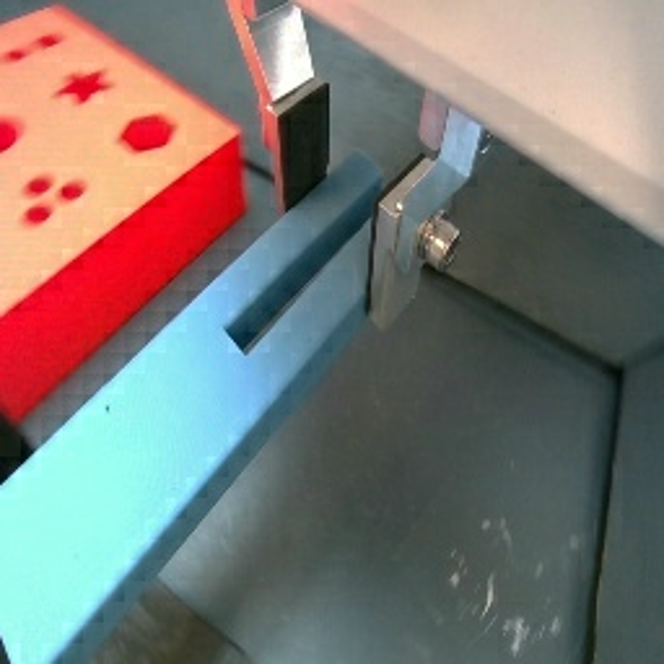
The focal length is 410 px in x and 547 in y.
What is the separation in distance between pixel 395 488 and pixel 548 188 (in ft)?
0.541

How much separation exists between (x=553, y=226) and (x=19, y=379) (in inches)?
12.05

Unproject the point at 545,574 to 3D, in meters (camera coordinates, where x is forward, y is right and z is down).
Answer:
(0.190, 0.105, 0.086)

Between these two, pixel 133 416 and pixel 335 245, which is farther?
pixel 335 245

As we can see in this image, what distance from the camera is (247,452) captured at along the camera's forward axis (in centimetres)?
12.1

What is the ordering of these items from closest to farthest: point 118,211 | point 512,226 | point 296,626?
1. point 296,626
2. point 118,211
3. point 512,226

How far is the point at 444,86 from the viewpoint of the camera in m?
0.073

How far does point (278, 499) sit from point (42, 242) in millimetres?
158

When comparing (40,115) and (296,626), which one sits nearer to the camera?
(296,626)

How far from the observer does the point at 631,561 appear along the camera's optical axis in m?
0.176

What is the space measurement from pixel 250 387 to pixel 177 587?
10.4 centimetres

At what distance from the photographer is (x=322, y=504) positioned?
0.201 metres

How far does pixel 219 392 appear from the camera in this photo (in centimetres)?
12.1

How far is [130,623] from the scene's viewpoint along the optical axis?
16.7 centimetres

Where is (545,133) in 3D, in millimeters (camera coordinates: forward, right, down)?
(63, 35, -23)

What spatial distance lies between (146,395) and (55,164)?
0.187 meters

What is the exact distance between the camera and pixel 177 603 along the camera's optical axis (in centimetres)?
17.1

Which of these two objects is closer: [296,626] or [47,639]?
[47,639]

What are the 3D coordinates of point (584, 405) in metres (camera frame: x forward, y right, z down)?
(0.235, 0.153, 0.033)

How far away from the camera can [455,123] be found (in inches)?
4.35

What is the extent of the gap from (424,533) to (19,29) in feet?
1.338

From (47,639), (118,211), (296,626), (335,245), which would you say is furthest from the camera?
(118,211)

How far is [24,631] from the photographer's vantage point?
90mm
